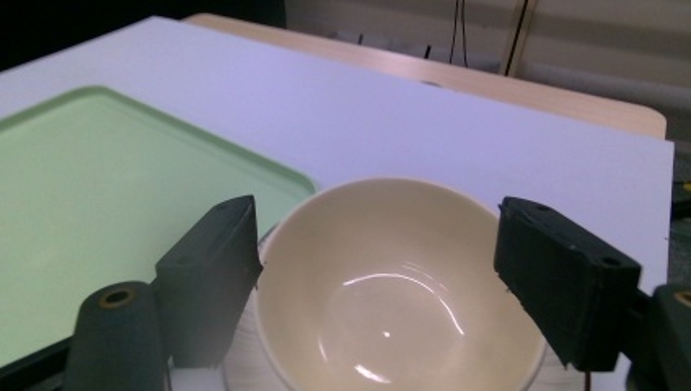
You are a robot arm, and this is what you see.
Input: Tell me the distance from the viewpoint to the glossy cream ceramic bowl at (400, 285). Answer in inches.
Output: 8.3 in
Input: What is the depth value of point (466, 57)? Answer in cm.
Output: 141.1 cm
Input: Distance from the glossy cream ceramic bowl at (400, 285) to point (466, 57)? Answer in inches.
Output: 55.9 in
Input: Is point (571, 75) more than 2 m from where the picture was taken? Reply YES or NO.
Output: NO
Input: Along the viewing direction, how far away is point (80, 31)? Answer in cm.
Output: 78.5 cm
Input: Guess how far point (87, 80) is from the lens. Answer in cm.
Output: 47.1 cm
